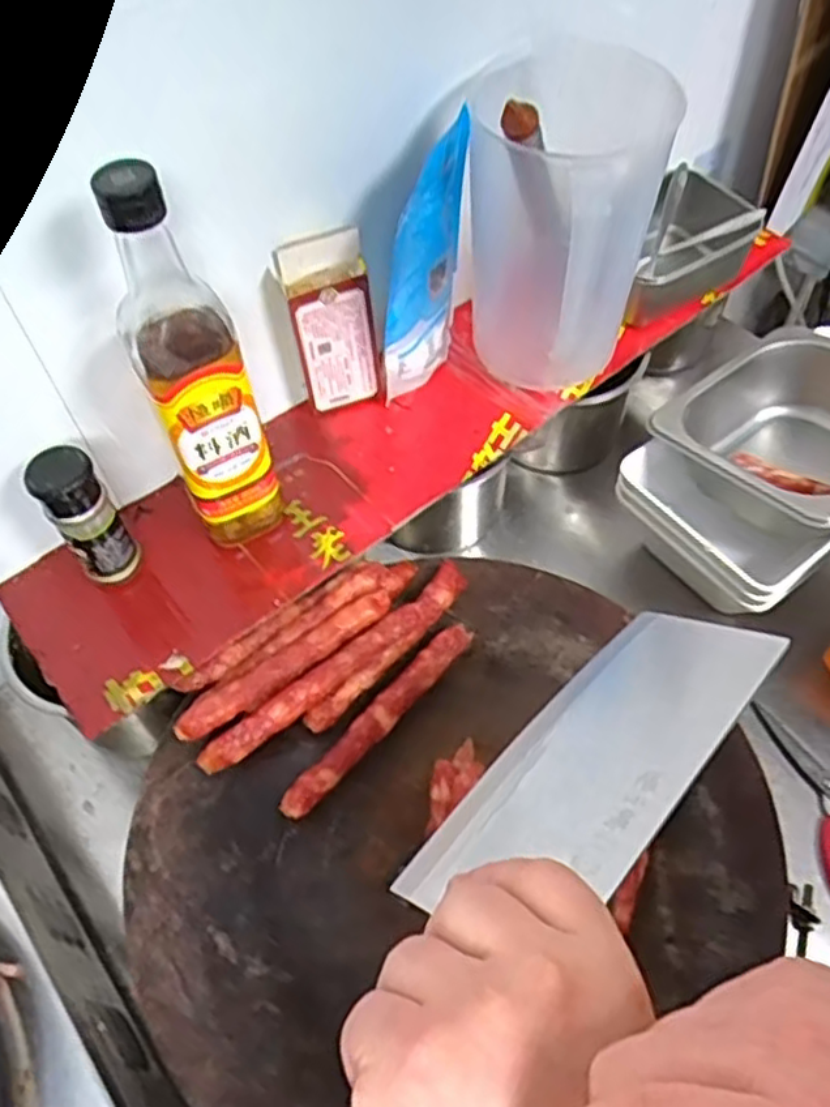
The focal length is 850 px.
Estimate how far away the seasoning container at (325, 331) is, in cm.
62.1
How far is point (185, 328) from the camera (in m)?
0.479
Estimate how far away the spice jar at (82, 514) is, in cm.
54.6
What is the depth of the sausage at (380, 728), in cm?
53.5
